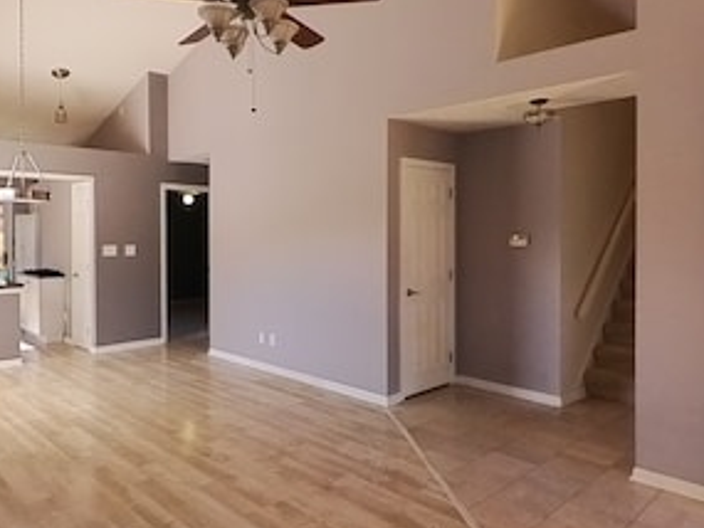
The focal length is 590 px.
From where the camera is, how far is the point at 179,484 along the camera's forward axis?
3441mm

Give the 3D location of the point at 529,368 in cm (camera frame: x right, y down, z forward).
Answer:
(149, 89, 539)

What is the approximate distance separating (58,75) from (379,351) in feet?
17.7

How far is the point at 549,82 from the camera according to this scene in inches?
156

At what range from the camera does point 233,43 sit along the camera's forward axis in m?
2.57

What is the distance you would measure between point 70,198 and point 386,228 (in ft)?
15.4

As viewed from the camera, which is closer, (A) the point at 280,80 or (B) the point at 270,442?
(B) the point at 270,442

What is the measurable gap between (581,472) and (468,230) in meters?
2.53

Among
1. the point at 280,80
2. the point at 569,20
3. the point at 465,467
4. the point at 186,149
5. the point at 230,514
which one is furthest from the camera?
the point at 186,149

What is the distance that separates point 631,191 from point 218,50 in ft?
15.0

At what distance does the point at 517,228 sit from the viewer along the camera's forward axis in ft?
17.8

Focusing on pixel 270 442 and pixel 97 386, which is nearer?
pixel 270 442

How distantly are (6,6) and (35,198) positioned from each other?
9.45 feet

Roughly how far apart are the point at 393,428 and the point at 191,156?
173 inches

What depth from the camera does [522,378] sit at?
214 inches

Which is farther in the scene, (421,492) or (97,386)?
(97,386)

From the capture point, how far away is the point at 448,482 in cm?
365

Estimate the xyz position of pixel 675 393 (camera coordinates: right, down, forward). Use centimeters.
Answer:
(180, 72, 363)

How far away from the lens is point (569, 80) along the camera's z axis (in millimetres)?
3858

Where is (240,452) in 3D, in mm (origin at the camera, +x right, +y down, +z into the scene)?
(-771, 1251, 3962)

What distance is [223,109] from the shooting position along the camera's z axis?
6552mm

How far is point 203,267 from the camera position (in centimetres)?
1136

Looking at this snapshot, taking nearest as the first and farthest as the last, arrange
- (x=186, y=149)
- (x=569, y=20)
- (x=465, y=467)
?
1. (x=465, y=467)
2. (x=569, y=20)
3. (x=186, y=149)
